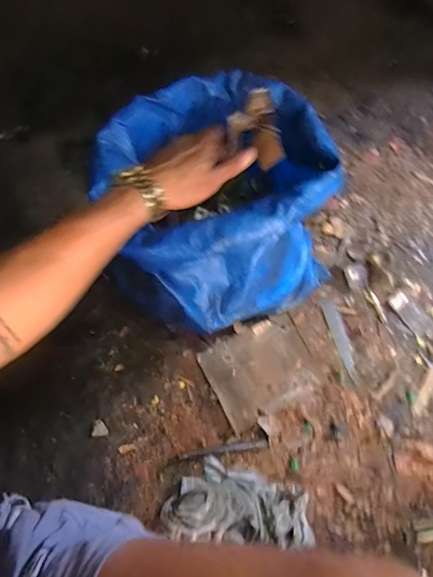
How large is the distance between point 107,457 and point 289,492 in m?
0.323

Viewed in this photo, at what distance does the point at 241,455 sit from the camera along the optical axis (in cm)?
74.6

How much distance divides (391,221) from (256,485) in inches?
26.53

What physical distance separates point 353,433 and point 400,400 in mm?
117

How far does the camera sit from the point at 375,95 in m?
1.172

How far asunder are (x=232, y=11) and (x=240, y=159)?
135.9 cm

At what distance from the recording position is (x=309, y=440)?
0.766 meters

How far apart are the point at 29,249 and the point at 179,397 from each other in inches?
18.68

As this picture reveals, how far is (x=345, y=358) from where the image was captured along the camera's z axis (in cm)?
83.1

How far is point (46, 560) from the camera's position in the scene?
0.380m

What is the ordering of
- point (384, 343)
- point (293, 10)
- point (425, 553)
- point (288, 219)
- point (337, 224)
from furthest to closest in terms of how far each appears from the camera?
point (293, 10) → point (337, 224) → point (384, 343) → point (425, 553) → point (288, 219)

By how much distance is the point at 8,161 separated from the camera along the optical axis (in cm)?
114.5

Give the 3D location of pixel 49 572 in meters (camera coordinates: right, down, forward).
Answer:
(-0.148, 0.252, 0.368)

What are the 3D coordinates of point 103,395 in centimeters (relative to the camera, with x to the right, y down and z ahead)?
(-21.5, 20.4, 78.9)

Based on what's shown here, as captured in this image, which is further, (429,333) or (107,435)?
(429,333)

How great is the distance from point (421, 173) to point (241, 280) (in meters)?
0.685

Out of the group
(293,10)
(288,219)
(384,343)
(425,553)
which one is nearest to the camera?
(288,219)

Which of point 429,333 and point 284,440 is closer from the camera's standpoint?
point 284,440

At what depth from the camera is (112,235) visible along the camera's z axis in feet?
1.391

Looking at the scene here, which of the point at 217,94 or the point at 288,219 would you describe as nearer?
the point at 288,219

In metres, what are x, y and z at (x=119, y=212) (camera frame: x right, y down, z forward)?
(-0.098, -0.077, 0.418)

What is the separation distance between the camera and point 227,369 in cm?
80.6

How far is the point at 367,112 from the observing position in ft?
3.770
